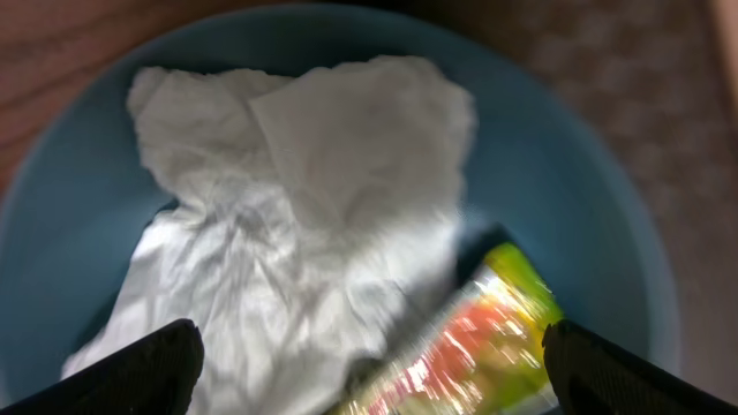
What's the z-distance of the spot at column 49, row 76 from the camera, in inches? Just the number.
5.9
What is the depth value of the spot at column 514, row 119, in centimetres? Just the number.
10.4
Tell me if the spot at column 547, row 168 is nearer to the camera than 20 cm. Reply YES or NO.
YES.
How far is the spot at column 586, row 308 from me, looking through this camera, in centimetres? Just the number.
12.2
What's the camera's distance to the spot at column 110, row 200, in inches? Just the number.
5.0
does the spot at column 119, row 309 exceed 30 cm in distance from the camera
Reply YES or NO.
NO.
